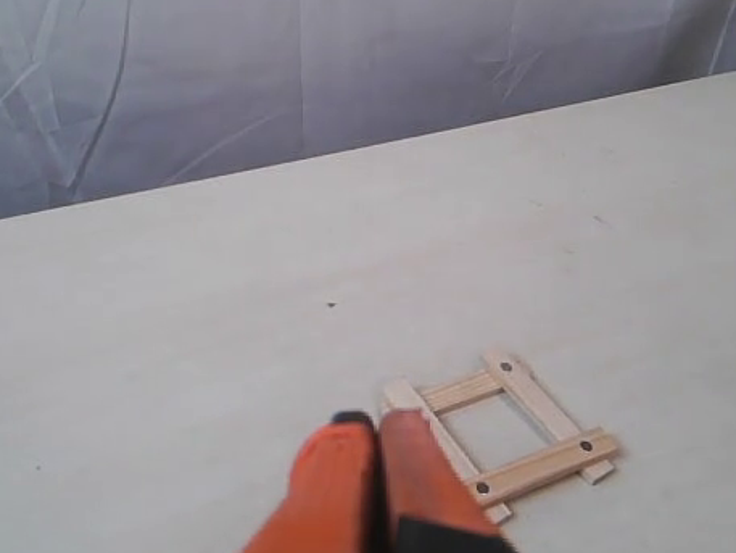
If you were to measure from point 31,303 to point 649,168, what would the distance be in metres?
0.558

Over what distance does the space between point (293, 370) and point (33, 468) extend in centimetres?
16.8

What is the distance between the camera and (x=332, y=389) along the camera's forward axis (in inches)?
20.80

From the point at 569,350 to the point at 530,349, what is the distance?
28 mm

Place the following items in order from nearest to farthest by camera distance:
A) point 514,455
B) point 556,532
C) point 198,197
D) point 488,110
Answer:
point 556,532, point 514,455, point 198,197, point 488,110

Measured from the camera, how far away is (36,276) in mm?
594

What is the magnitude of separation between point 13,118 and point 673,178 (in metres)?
0.620

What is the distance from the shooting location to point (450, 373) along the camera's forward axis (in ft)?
1.785

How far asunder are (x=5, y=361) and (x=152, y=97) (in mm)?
336

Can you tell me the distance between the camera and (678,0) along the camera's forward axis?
943 mm

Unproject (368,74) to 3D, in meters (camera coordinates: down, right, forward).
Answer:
(-0.218, 0.000, 0.851)

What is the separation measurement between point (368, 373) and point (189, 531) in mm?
156

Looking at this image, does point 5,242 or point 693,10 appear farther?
point 693,10

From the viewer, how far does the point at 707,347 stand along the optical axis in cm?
57.8

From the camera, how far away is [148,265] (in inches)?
24.10

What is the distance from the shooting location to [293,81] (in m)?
0.821

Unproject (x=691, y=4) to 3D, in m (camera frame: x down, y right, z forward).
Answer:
(-0.329, 0.391, 0.955)

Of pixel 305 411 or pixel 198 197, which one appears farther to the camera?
pixel 198 197

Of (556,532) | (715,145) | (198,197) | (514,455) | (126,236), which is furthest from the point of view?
(715,145)

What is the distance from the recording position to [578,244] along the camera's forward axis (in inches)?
26.12

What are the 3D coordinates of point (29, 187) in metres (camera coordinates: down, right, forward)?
(-0.088, -0.335, 0.790)

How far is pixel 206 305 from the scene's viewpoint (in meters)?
0.581
